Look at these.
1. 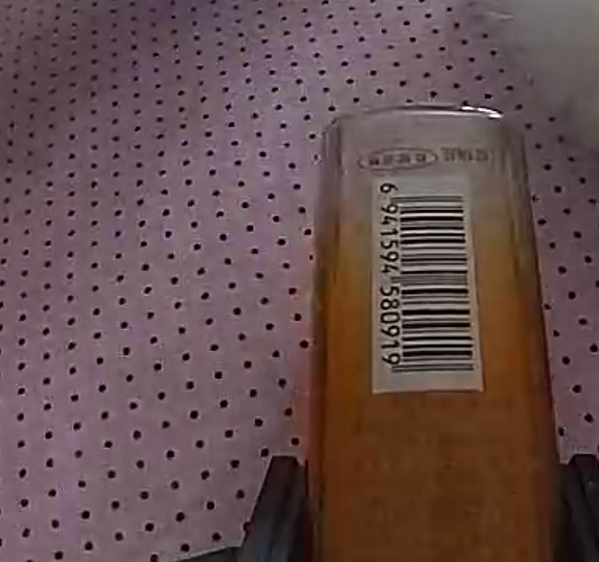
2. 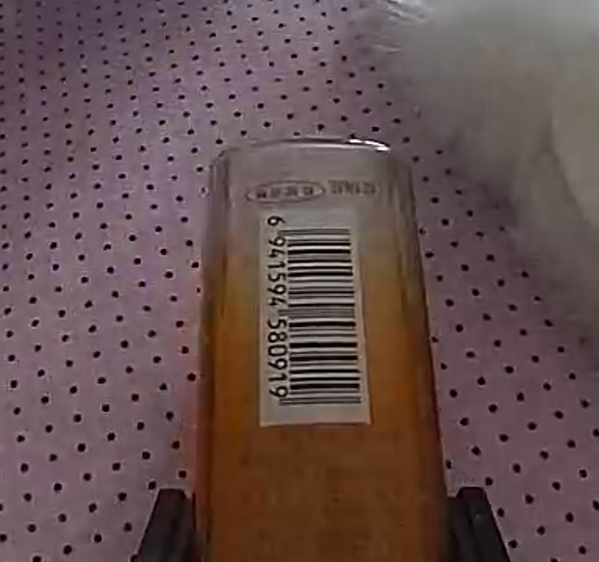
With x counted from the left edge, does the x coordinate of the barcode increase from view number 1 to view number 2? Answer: No
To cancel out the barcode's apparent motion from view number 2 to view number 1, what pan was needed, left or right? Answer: Right
